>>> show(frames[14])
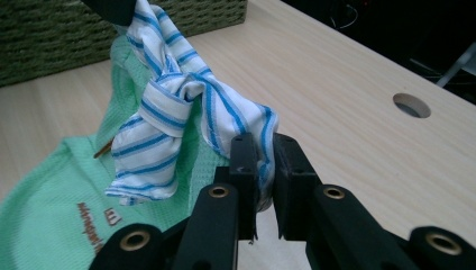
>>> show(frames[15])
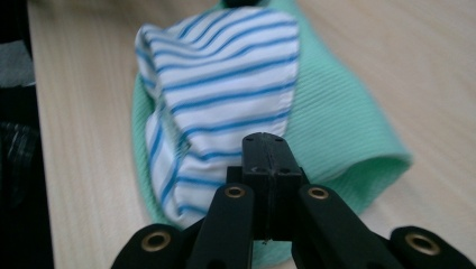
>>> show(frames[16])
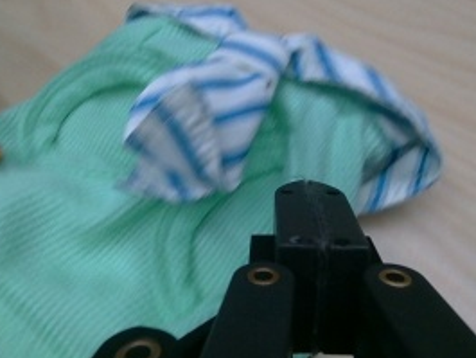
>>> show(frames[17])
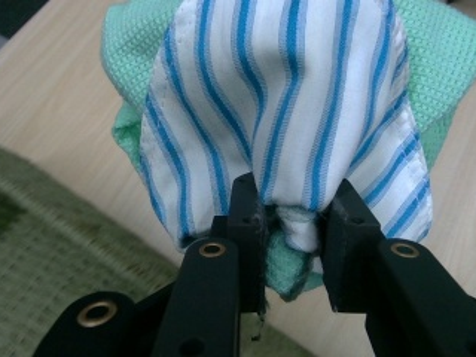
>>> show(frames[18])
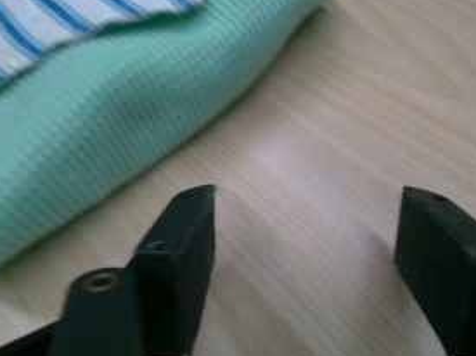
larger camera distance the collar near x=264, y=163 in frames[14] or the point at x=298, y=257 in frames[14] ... The point at x=298, y=257 in frames[14]
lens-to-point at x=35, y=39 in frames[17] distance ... 40 cm
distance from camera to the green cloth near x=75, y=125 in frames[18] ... 10 cm
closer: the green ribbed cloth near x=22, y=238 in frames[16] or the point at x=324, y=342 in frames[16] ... The point at x=324, y=342 in frames[16]
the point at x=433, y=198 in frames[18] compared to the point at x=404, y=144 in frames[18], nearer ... The point at x=433, y=198 in frames[18]
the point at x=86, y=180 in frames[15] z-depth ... 14 cm
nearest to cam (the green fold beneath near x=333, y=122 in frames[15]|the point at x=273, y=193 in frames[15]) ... The point at x=273, y=193 in frames[15]
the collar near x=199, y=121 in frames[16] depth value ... 11 cm
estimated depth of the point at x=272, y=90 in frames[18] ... 15 cm
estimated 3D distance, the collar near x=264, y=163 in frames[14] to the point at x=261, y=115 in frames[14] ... 2 cm
